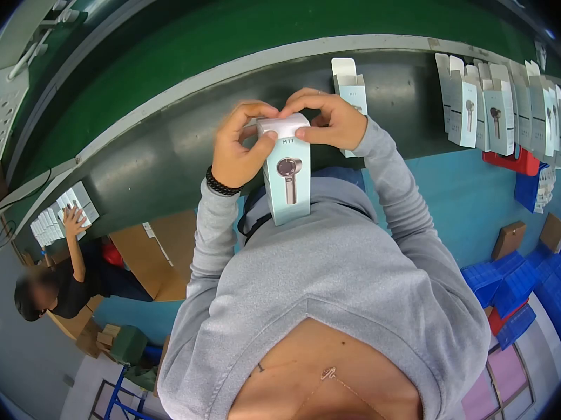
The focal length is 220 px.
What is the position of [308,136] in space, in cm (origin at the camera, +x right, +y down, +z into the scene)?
(3.2, -8.6, 24.1)

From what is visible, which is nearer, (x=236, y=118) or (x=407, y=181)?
(x=236, y=118)

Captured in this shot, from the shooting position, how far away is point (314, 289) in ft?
0.62

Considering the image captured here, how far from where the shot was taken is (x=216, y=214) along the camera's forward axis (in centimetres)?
29.1

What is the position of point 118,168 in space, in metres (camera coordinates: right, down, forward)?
(-0.513, -0.137, 0.534)

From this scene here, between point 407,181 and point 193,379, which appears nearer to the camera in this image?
point 193,379

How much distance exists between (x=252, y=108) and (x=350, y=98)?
0.918 feet

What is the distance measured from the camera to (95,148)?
49.2 cm

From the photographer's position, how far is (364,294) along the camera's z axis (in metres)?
0.17

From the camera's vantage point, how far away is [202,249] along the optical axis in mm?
322

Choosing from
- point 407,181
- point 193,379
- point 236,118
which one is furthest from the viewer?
point 407,181

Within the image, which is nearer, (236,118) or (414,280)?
(414,280)

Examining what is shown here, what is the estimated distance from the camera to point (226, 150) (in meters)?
0.24

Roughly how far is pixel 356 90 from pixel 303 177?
0.855ft

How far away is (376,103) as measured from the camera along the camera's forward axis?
0.45 meters

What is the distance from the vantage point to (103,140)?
1.577 ft

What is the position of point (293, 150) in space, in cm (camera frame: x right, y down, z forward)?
(1.7, -7.8, 27.4)

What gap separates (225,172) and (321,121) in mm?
155

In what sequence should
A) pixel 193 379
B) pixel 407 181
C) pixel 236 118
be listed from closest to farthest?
1. pixel 193 379
2. pixel 236 118
3. pixel 407 181

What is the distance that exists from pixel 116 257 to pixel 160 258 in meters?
0.33

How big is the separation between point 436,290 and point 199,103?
0.57 m

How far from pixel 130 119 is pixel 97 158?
0.717 ft

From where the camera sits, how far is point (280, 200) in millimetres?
319
